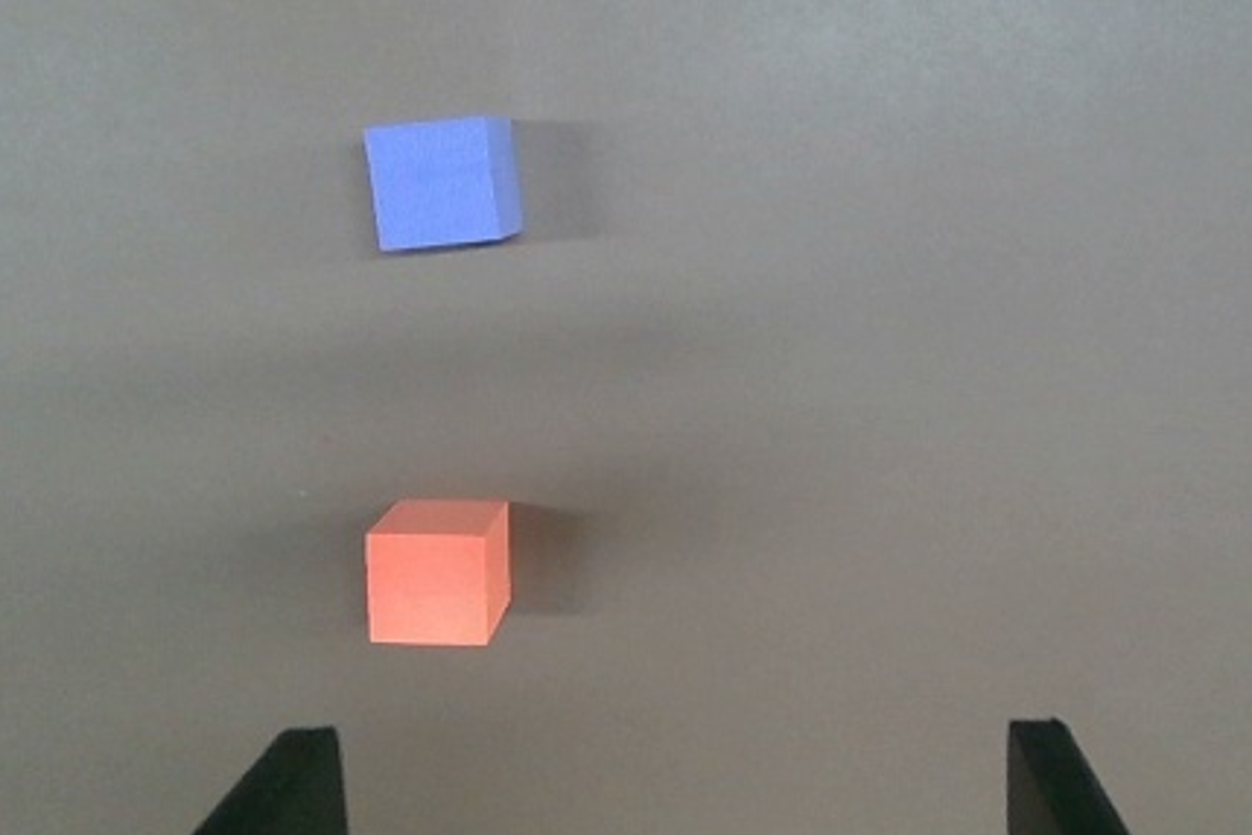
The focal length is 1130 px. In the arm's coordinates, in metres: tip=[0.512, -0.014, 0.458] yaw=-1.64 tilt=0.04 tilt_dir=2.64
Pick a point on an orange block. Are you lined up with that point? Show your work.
Orange block: pixel (436, 553)
Where the gripper would land: (738, 312)
Error right in the picture ≈ -0.154 m
Error up in the picture ≈ -0.115 m
Picture right, in the arm's axes = (cos(yaw), sin(yaw)) = (cos(-1.64), sin(-1.64)) = (-0.069, -0.998)
Picture up, in the arm's axes = (-sin(yaw), cos(yaw)) = (0.998, -0.069)
Move = error right × picture right + error up × picture up = -0.154 × (-0.069, -0.998) + (-0.115) × (0.998, -0.069) = (-0.104, 0.162) m
Target = tip + move = (0.512, -0.014) + (-0.104, 0.162) = (0.408, 0.148) m
Distance to move = √((-0.104)² + 0.162²) = 0.193 m
Lined up (within 0.02 m)? 0.193 ≥ 0.02, so no
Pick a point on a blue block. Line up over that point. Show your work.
Blue block: pixel (442, 179)
Where the gripper would land: (738, 312)
Error right in the picture ≈ -0.140 m
Error up in the picture ≈ 0.074 m
Picture right, in the arm's axes = (cos(yaw), sin(yaw)) = (cos(-1.64), sin(-1.64)) = (-0.069, -0.998)
Picture up, in the arm's axes = (-sin(yaw), cos(yaw)) = (0.998, -0.069)
Move = error right × picture right + error up × picture up = -0.140 × (-0.069, -0.998) + 0.074 × (0.998, -0.069) = (0.084, 0.135) m
Target = tip + move = (0.512, -0.014) + (0.084, 0.135) = (0.596, 0.121) m
Distance to move = √(0.084² + 0.135²) = 0.159 m
Lined up before moving (within 0.02 m)? 0.159 ≥ 0.02, so no
